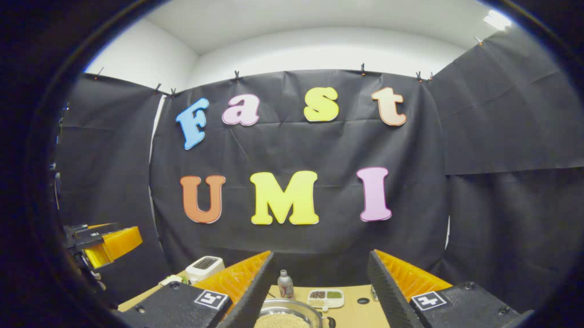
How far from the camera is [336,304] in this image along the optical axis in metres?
0.55

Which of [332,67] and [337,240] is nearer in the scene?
[337,240]

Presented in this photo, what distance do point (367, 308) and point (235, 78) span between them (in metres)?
1.75

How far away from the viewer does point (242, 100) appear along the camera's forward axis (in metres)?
1.17

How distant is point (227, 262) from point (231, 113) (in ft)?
3.47

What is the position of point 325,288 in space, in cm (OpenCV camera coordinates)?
(14.0, 69.8, 72.0)

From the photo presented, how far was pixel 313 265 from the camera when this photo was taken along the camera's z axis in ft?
2.81

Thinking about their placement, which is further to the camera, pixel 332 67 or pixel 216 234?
pixel 332 67

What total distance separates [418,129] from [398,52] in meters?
0.91

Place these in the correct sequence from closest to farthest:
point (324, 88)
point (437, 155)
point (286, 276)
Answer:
1. point (286, 276)
2. point (437, 155)
3. point (324, 88)

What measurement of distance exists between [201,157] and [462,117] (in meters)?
1.56

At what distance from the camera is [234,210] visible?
991 millimetres

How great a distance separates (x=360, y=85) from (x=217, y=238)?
1.41 metres

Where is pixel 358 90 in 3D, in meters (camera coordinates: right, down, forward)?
(0.408, -0.560, 1.078)

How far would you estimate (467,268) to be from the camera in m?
0.46

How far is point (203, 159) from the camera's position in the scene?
109.3 cm

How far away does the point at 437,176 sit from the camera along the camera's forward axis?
81.4 centimetres

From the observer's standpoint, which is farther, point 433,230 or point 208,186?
point 208,186

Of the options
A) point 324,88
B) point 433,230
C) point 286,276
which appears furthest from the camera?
point 324,88

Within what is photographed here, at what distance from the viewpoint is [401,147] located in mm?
901

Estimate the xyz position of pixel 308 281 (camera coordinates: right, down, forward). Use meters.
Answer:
(0.066, 0.733, 0.836)

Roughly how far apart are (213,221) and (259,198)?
33.2 centimetres

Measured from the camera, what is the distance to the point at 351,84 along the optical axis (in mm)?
1100
